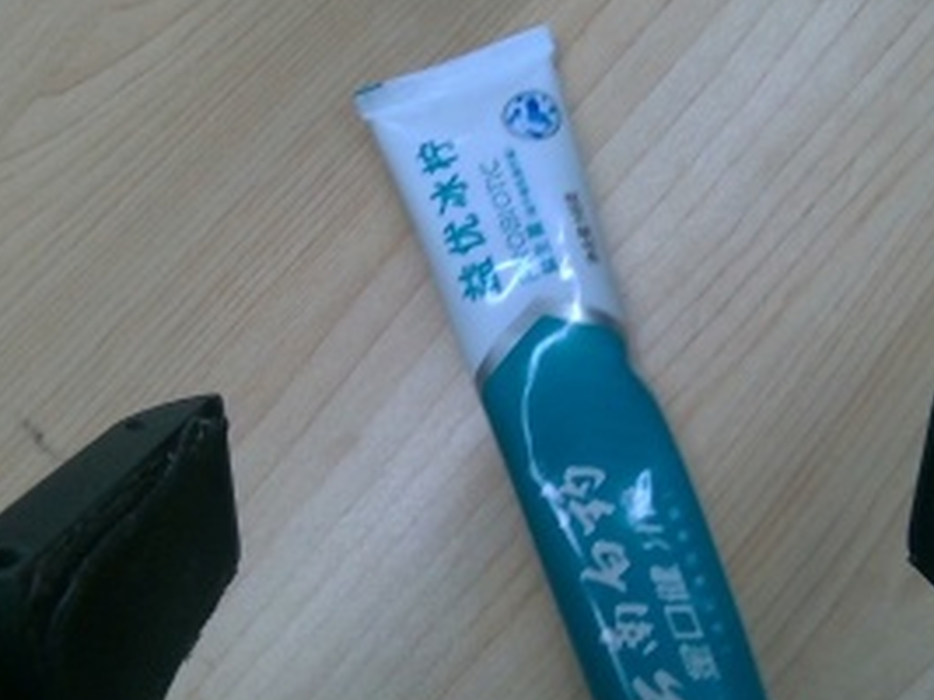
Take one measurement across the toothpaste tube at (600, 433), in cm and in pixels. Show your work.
Physical size ~ 3.2 cm
Edge pixels: (507, 465), (660, 414)
Apparent size = sqrt((660 - 507)**2 + (465 - 414)**2) = 161 px
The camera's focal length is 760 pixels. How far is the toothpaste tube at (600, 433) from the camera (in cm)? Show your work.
Distance = focal length * physical size / apparent size = 760 * 3.2 / 161 = 15.1 cm
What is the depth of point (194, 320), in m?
0.184
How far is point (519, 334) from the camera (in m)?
0.152
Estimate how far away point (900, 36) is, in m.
0.165
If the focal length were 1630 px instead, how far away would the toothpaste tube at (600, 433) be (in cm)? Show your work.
Distance = focal length * physical size / apparent size = 1630 * 3.2 / 161 = 32.4 cm
